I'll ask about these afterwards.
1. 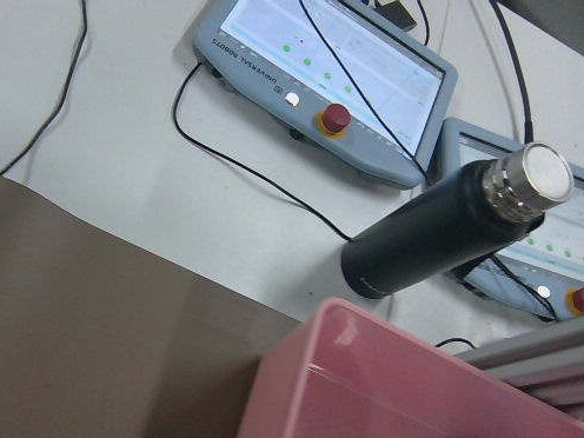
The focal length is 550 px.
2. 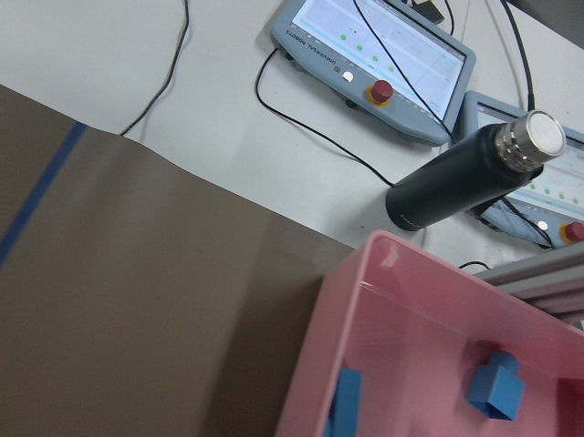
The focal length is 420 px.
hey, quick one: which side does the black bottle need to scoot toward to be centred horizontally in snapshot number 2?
left
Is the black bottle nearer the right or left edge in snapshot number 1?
right
